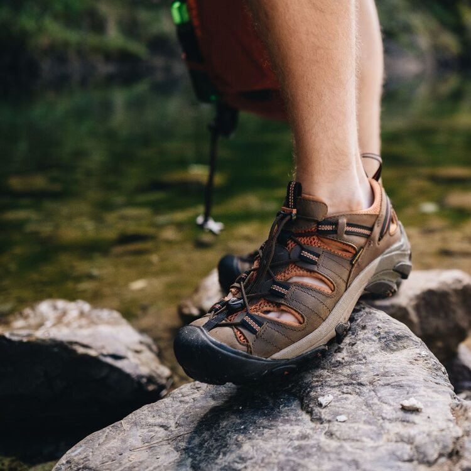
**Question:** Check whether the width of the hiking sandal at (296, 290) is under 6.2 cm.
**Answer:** nope

